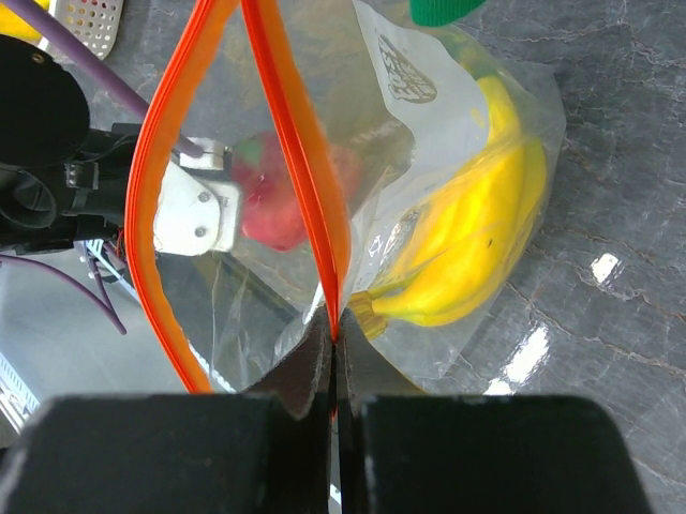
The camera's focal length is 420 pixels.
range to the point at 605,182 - 28 cm
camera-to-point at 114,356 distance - 59 cm
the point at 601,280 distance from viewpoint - 29 cm
